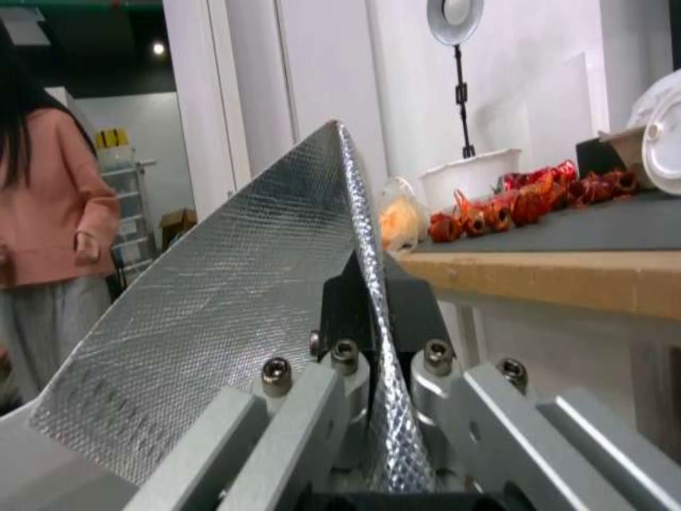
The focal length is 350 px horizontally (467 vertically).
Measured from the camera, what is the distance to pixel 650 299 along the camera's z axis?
0.185 m

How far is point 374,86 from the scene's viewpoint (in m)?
1.553

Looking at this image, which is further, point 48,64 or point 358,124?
point 48,64

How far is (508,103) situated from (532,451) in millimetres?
1104

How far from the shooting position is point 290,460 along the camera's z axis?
64 millimetres

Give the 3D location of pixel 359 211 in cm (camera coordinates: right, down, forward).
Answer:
(0.8, -1.4, 13.9)

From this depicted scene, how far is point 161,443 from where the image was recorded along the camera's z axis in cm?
16.4

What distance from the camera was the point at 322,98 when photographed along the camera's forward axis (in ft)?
4.809

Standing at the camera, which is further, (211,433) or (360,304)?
(360,304)

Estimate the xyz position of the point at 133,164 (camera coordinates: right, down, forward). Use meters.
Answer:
(-2.240, -0.765, 3.700)

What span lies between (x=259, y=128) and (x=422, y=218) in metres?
1.026

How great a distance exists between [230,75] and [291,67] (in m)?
0.344

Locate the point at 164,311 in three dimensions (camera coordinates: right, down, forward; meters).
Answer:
(-0.085, 0.019, 0.167)

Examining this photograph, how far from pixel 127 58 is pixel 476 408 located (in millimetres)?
6394

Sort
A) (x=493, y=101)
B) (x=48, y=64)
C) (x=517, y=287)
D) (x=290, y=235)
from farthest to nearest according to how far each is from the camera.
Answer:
1. (x=48, y=64)
2. (x=493, y=101)
3. (x=517, y=287)
4. (x=290, y=235)

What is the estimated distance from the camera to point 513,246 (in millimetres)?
326

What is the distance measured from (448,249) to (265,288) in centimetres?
28.7

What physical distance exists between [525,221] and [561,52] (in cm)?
62.7

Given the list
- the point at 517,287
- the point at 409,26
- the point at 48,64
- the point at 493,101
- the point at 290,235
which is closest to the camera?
the point at 290,235

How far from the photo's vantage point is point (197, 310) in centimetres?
17.1

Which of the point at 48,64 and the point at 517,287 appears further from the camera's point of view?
the point at 48,64

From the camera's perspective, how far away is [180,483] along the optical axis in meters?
0.063

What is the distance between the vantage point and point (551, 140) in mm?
861
